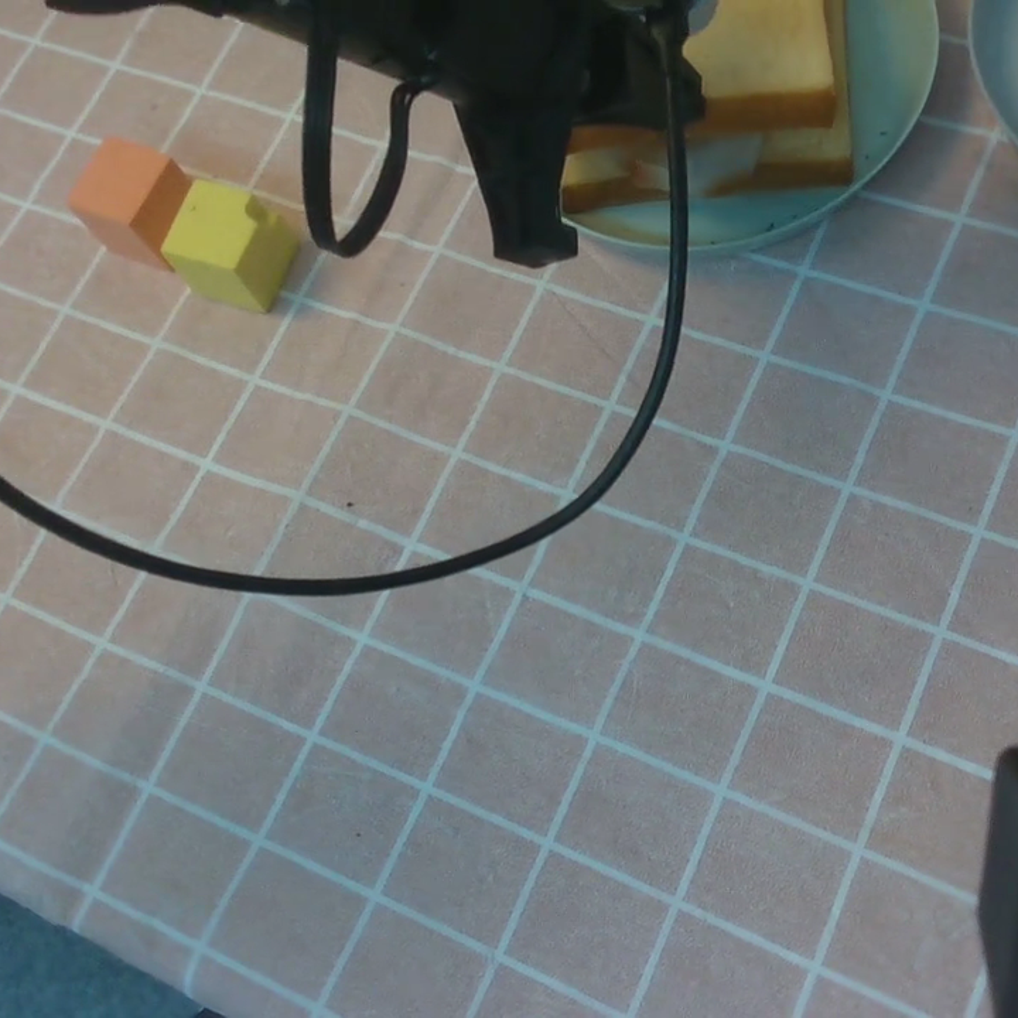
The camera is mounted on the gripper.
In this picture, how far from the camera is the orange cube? 52.4 centimetres
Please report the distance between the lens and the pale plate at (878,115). 51.2 centimetres
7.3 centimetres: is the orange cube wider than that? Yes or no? no
